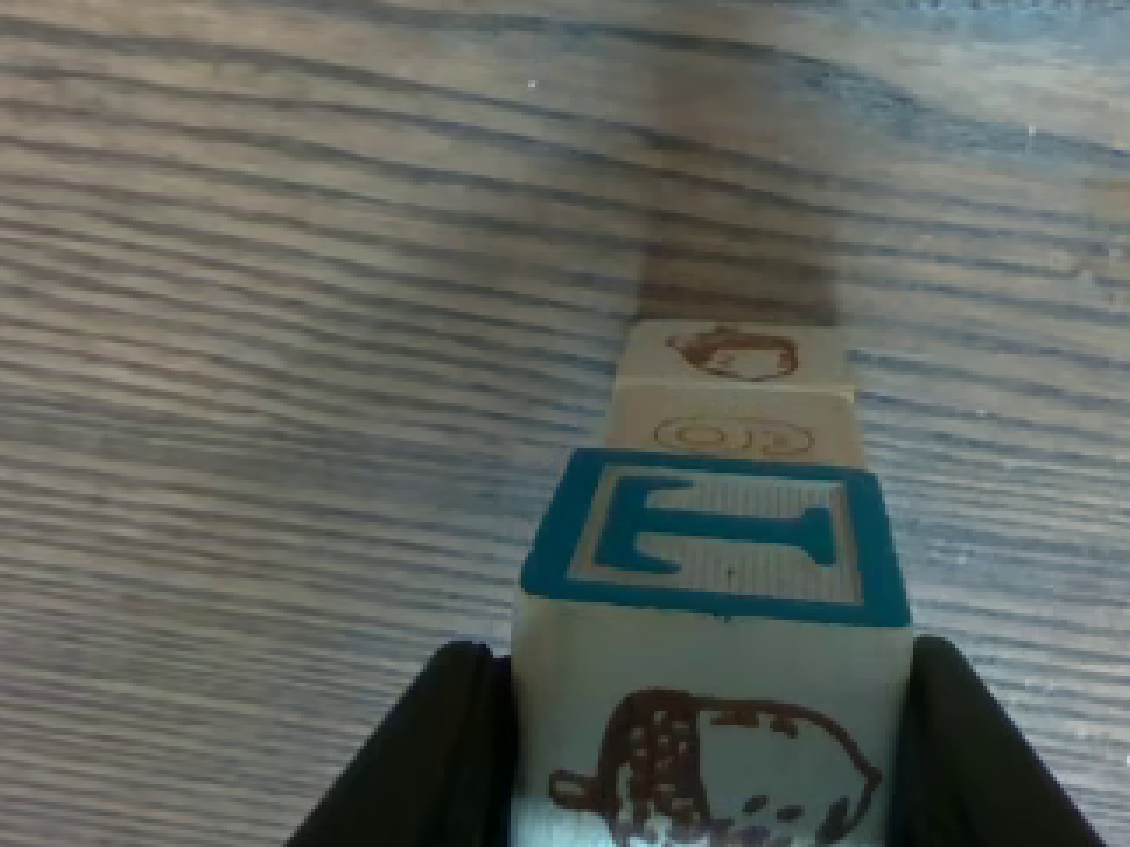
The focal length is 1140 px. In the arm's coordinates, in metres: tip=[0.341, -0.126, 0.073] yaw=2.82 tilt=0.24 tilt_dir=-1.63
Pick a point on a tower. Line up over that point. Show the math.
Tower: at (732, 404)
Going straight down, the gripper lands at: (653, 710)
Offset right in the image ≈ 0.006 m
Offset up in the image ≈ 0.011 m
Image right, in the arm's axes = (cos(yaw), sin(yaw)) = (cos(2.82), sin(2.82)) = (-0.949, 0.316)
Image up, in the arm's axes = (-sin(yaw), cos(yaw)) = (-0.316, -0.949)
Move = offset right × image right + offset up × image up = 0.006 × (-0.949, 0.316) + 0.011 × (-0.316, -0.949) = (-0.009, -0.009) m
Target = tip + move = (0.341, -0.126) + (-0.009, -0.009) = (0.332, -0.135) m
Distance to move = √((-0.009)² + (-0.009)²) = 0.013 m
Lined up to begin with (within 0.02 m)? 0.013 < 0.02, so yes
